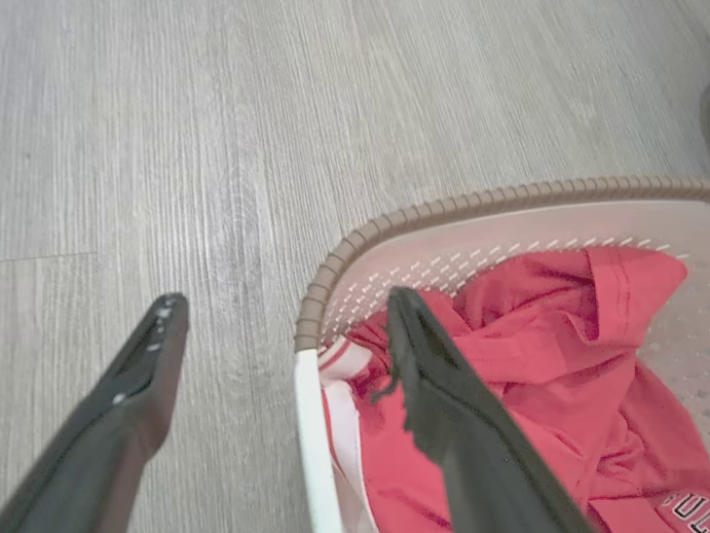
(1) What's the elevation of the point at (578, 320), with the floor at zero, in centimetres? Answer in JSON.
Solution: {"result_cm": 9.8}
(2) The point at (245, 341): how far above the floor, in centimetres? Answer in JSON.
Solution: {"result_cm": 0.0}
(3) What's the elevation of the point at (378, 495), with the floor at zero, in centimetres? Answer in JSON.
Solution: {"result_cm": 7.9}
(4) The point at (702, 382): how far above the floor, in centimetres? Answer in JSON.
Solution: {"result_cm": 6.9}
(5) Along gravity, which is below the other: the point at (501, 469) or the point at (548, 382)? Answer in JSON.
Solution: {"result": "point at (548, 382)"}
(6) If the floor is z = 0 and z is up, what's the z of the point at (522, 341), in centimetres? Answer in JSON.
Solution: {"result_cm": 8.0}
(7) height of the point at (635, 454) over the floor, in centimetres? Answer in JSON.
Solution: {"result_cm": 5.4}
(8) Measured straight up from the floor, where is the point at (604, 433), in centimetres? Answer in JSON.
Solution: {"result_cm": 6.5}
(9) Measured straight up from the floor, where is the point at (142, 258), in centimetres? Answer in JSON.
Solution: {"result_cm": 0.0}
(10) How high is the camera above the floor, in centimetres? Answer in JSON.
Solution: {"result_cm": 35.6}
